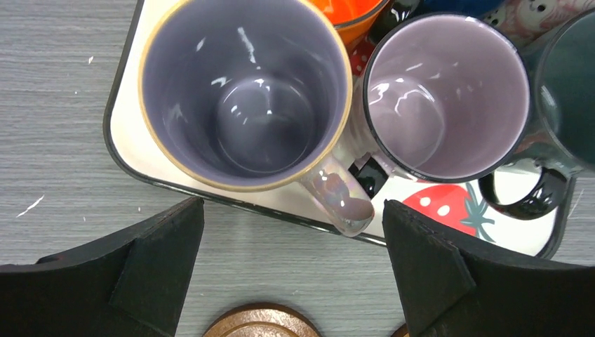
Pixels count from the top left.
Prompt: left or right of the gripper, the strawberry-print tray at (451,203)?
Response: right

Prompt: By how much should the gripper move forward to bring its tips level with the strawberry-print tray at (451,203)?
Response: approximately 0.051 meters

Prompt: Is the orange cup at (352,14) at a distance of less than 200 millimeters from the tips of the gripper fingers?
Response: yes

